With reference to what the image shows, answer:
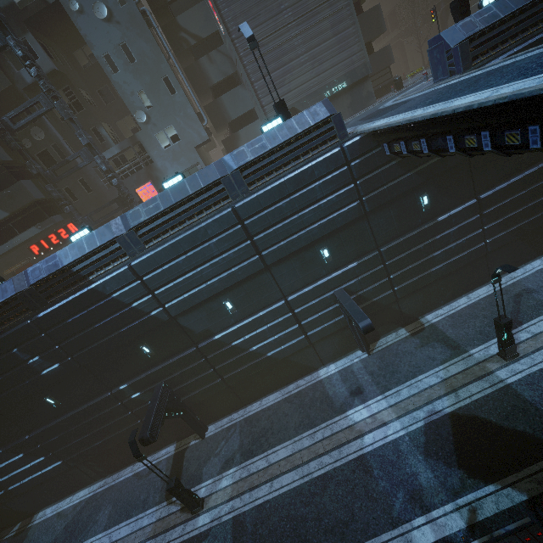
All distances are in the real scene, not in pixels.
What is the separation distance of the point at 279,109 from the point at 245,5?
448 inches

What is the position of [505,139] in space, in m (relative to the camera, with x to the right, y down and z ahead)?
(6.26, -3.53, 7.27)

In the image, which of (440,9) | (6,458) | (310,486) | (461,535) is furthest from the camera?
(440,9)

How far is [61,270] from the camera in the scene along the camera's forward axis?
13.8 metres

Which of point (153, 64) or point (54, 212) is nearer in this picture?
point (153, 64)

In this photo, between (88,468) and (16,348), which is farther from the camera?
(88,468)

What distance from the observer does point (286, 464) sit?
1394 centimetres

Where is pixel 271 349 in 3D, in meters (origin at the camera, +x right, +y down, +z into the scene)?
(0.03, 4.79, 16.75)

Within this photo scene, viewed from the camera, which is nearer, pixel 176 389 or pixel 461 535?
pixel 461 535

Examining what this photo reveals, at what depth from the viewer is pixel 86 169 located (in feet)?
74.7

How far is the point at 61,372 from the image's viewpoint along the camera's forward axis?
15336 millimetres

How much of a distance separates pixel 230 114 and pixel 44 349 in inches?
872

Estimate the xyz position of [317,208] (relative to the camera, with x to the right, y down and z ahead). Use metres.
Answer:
(2.36, -3.23, 13.88)

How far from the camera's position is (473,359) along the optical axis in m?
13.9

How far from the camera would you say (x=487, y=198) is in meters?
15.0

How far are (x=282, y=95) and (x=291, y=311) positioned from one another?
1716 cm

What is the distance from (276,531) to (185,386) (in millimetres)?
8606

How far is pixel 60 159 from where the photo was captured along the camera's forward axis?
22266mm

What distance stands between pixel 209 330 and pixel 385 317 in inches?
435

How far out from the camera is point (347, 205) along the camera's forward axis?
46.6ft

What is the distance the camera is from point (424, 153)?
10320 mm

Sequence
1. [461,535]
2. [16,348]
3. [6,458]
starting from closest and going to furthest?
1. [461,535]
2. [16,348]
3. [6,458]

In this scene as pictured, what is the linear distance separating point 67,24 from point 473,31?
1102 inches
